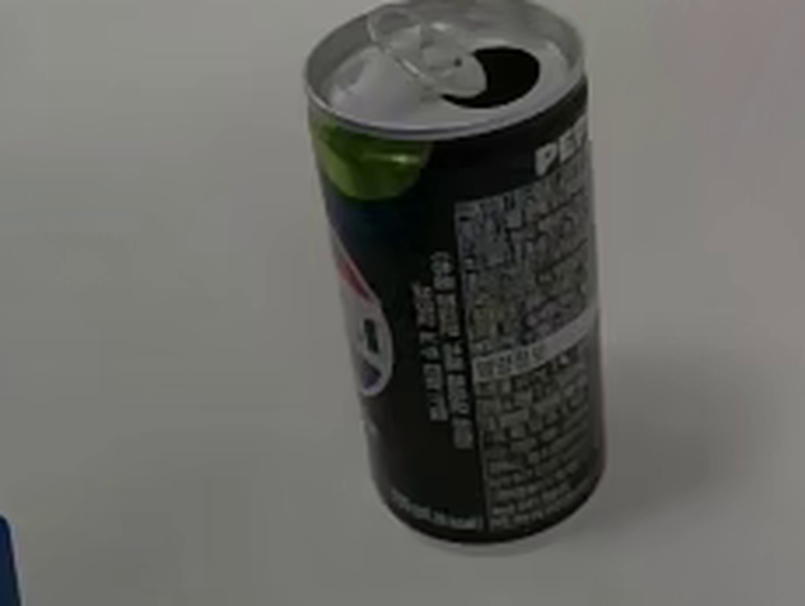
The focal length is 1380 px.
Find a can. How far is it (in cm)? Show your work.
Position in the image: (467, 271)
Endpoints: (336, 281), (598, 261)
Apparent size = √((598 − 336)² + (281 − 261)²) = 263 px
Real size ≈ 5.1 cm
Distance from the camera = focal length × real size ÷ apparent size = 1380 × 5.1 ÷ 263 = 26.8 cm
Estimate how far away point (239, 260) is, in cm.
38.2
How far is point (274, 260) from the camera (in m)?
0.381
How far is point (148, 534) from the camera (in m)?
0.297
